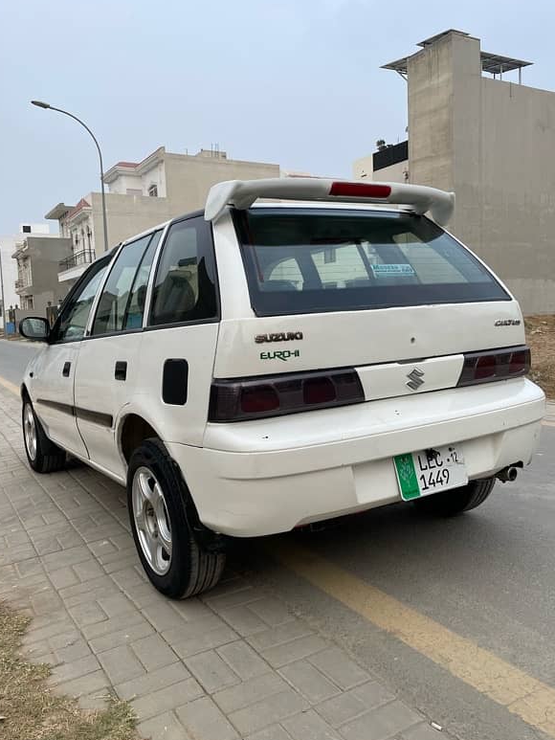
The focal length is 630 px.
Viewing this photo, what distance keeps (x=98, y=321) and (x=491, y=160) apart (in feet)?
65.1

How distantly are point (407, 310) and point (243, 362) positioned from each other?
0.84m

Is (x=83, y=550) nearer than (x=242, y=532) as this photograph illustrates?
No

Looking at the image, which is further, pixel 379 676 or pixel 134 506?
pixel 134 506

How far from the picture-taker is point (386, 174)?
36.1 meters

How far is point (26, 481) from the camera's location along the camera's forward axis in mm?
5612

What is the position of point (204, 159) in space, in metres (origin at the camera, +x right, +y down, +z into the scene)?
(-5.58, -16.03, 48.14)

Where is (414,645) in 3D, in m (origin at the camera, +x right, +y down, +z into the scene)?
(0.57, 1.15, 2.63)

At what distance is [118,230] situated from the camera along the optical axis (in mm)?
44269

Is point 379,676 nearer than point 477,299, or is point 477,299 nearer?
point 379,676

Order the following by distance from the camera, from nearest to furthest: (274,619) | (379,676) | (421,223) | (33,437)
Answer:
(379,676) < (274,619) < (421,223) < (33,437)

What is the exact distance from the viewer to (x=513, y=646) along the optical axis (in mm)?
2588

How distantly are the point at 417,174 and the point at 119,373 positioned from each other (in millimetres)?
19603

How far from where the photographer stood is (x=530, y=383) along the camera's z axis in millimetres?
3424

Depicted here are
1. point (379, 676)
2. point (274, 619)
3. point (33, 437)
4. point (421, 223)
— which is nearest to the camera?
point (379, 676)

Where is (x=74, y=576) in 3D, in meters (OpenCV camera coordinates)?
(-1.13, 1.15, 3.51)

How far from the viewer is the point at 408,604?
9.76 ft

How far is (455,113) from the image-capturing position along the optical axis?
19707 millimetres

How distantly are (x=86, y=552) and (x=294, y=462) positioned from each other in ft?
6.49

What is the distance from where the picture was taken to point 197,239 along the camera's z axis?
294 centimetres

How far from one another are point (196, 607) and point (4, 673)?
0.88 m

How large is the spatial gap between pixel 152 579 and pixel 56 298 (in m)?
67.1

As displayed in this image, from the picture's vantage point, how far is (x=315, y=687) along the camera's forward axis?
7.75 feet
